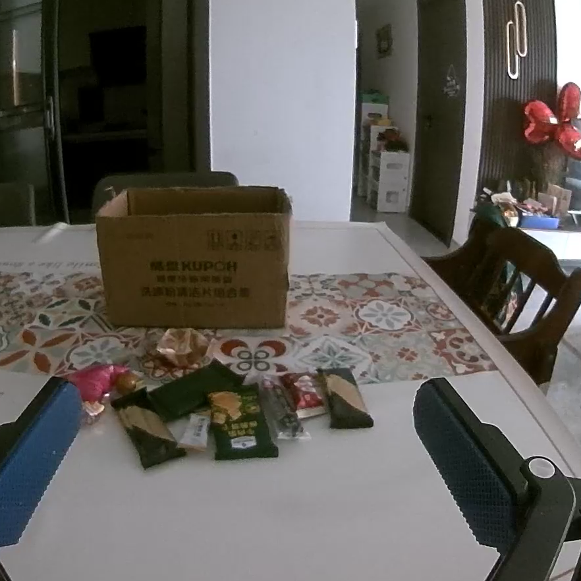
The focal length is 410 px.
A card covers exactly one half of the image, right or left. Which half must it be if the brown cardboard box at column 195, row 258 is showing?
right
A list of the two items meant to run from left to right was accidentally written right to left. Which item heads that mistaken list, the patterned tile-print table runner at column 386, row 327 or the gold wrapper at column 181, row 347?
the patterned tile-print table runner
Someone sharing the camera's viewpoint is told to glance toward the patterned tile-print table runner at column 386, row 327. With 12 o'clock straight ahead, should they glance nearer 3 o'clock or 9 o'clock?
3 o'clock
